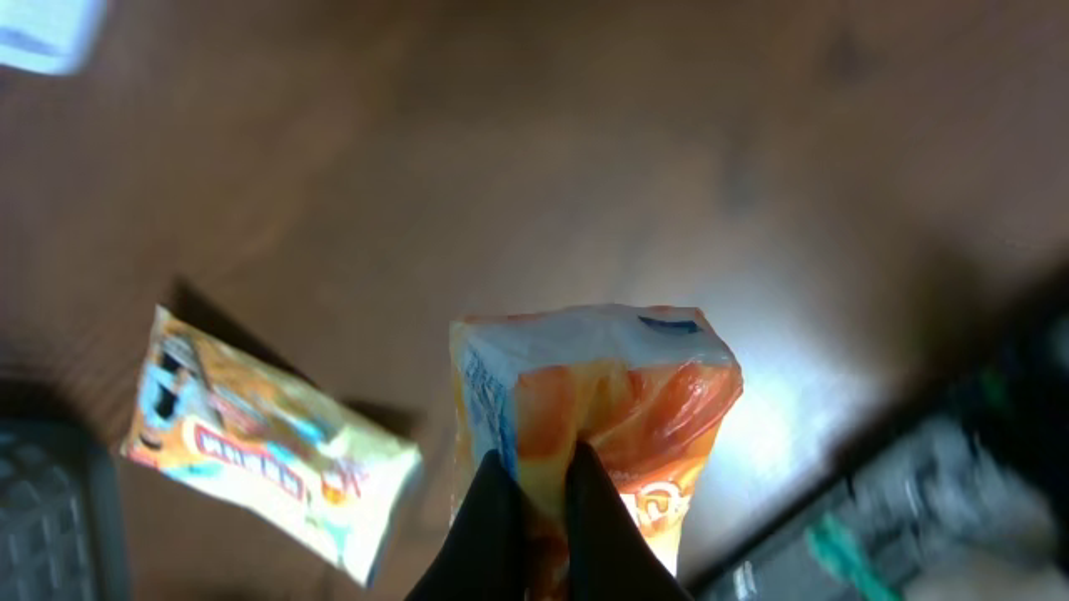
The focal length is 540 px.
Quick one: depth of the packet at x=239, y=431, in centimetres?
36.1 cm

